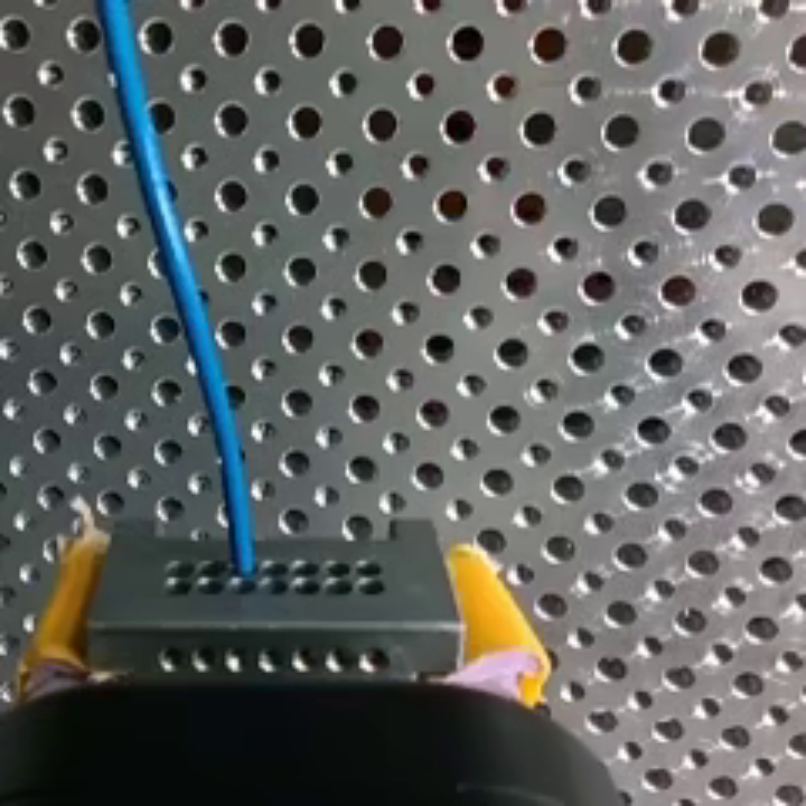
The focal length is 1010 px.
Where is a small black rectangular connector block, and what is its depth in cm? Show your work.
Pixel: (340, 612)
Edges: (95, 599), (455, 599)
Size in the image = 455 − 95 = 360 px
Real size ≈ 3.9 cm
Distance from the camera = focal length × real size ÷ size in the image = 1010 × 3.9 ÷ 360 = 10.9 cm
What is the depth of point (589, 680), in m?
0.319
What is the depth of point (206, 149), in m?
0.277
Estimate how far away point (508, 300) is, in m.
0.278
